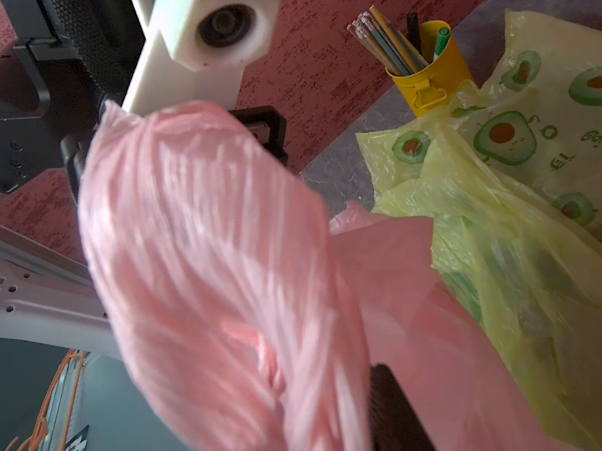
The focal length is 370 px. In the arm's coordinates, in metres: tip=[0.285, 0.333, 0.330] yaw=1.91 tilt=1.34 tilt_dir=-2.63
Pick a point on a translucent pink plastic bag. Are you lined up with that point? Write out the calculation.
Translucent pink plastic bag: pixel (223, 387)
Spot straight below the gripper: below the image
Error right in the image ≈ 0.001 m
Error up in the image ≈ -0.008 m, after correcting for the viewing angle (in raw pixels, the point is above the landing spot)
Image right, in the arm's axes = (cos(yaw), sin(yaw)) = (cos(1.91), sin(1.91)) = (-0.333, 0.943)
Image up, in the arm's axes = (-sin(yaw), cos(yaw)) = (-0.943, -0.333)
Move = error right × image right + error up × image up = 0.001 × (-0.333, 0.943) + (-0.008) × (-0.943, -0.333) = (0.007, 0.004) m
New position = tip + move = (0.285, 0.333) + (0.007, 0.004) = (0.292, 0.337) m
Distance to move = √(0.007² + 0.004²) = 0.008 m
Lined up (within 0.02 m)? 0.008 < 0.02, so yes
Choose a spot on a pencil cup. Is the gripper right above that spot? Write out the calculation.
Pencil cup: pixel (428, 86)
Spot straight below the gripper: below the image
Error right in the image ≈ 0.034 m
Error up in the image ≈ 0.384 m
Image right, in the arm's axes = (cos(yaw), sin(yaw)) = (cos(1.91), sin(1.91)) = (-0.333, 0.943)
Image up, in the arm's axes = (-sin(yaw), cos(yaw)) = (-0.943, -0.333)
Move = error right × image right + error up × image up = 0.034 × (-0.333, 0.943) + 0.384 × (-0.943, -0.333) = (-0.373, -0.096) m
New position = tip + move = (0.285, 0.333) + (-0.373, -0.096) = (-0.088, 0.237) m
Distance to move = √((-0.373)² + (-0.096)²) = 0.385 m
Lined up (within 0.02 m)? 0.385 ≥ 0.02, so no
